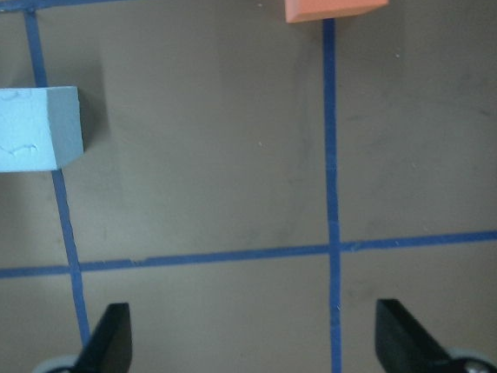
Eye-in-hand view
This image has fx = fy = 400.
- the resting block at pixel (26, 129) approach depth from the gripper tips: 14.0 centimetres
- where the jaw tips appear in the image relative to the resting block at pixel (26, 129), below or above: below
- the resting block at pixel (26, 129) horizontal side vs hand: left
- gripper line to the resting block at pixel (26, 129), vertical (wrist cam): up by 6.8 centimetres
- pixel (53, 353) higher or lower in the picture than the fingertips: lower
